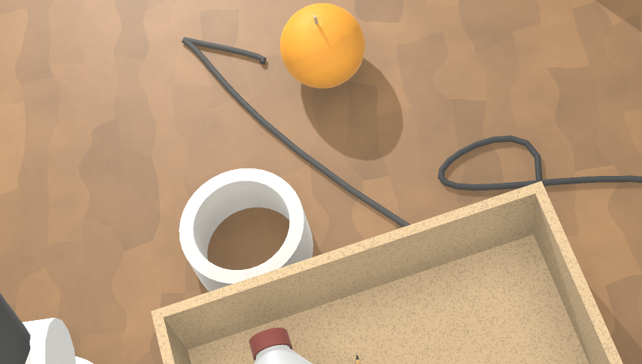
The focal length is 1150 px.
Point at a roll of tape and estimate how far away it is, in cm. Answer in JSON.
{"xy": [230, 201], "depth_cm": 93.4}
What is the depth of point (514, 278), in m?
0.888
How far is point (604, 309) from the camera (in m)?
0.870
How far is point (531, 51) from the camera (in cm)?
98.2
